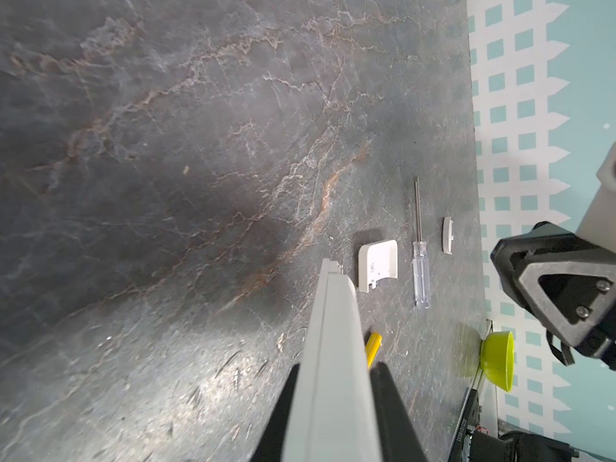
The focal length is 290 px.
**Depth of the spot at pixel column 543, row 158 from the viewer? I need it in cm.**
roughly 53.0 cm

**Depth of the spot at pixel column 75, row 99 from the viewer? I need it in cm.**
roughly 10.7 cm

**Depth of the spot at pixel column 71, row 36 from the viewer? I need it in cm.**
roughly 10.6 cm

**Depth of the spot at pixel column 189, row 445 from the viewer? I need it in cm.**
roughly 14.1 cm

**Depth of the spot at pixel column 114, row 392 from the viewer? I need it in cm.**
roughly 12.0 cm

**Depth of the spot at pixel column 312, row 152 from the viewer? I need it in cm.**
roughly 19.8 cm

